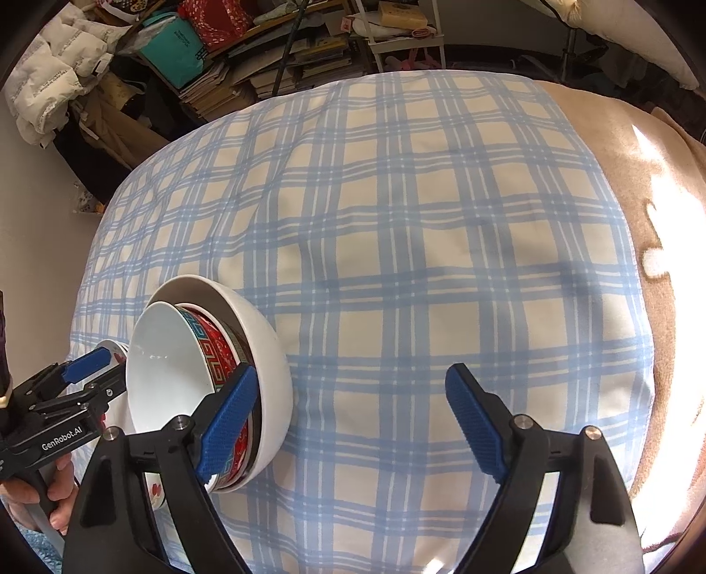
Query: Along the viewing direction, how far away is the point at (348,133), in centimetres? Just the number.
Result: 21.6
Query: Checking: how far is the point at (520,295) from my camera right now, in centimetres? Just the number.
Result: 13.7
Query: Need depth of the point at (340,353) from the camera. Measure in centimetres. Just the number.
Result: 16.6
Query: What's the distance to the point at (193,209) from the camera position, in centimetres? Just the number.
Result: 24.7
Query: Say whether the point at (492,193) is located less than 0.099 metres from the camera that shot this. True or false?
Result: False.
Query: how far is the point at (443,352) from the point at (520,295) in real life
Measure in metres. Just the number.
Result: 0.057
